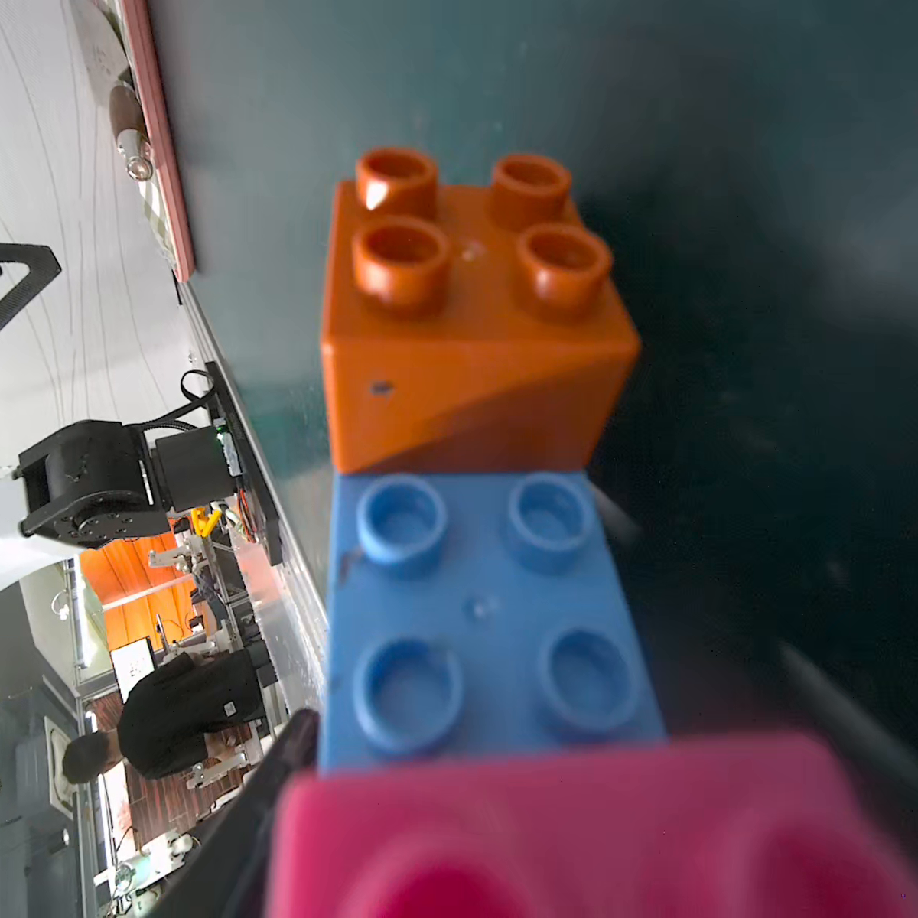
hmm, the pink brick @ <590, 826>... left of my hand or right?
Answer: right
wrist view, fingers at the orange brick @ <470, 317>, up or down?
Answer: up
If I wanted my jaws lined up with the orange brick @ <470, 317>, how far would I slide sideways? I need it in centimetres.
Answer: 0.6 to the right
